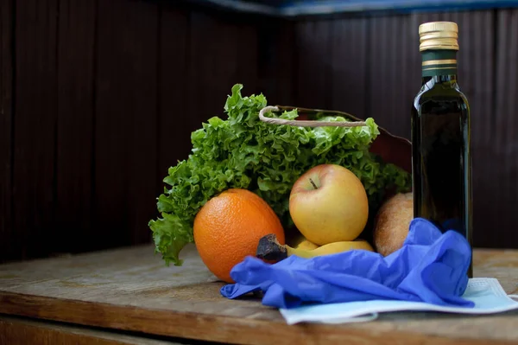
Tell me which of the curly lettuce and the blue latex glove sits nearer to the lens. the blue latex glove
Between the glass bottle at (441, 136) and the point at (98, 9), how much farther out is the latter? 40.4 cm
Of the two, the point at (281, 141) and the point at (173, 73), which is closest to the camera? the point at (281, 141)
